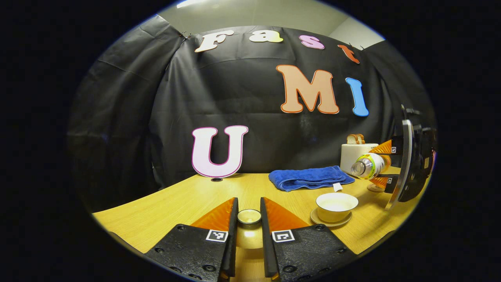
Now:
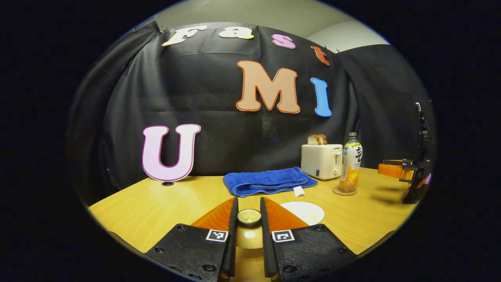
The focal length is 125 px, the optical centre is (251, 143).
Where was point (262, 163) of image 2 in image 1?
[305, 161]
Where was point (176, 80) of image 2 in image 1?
[220, 85]
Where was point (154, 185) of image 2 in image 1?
[203, 181]
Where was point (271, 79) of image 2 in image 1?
[310, 81]
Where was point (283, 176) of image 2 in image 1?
[324, 173]
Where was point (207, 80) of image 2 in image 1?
[250, 85]
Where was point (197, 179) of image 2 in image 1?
[245, 176]
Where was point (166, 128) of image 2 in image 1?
[215, 129]
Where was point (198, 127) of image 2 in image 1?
[246, 128]
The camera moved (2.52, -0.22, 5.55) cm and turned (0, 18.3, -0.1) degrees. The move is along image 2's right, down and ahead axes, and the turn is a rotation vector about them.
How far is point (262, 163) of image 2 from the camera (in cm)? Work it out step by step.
Match in image 1: (305, 161)
Lens distortion: small
Corrected for the turn = (305, 161) rotated by (0, -18.3, 0.1) degrees = (262, 160)
Disparity in y = 160 − 163 = -3 px, too small to triangulate
Depth ≈ 69.6 cm
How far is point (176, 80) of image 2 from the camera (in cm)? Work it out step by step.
Match in image 1: (220, 85)
Lens distortion: too large to triangulate
Depth ≈ 52.8 cm
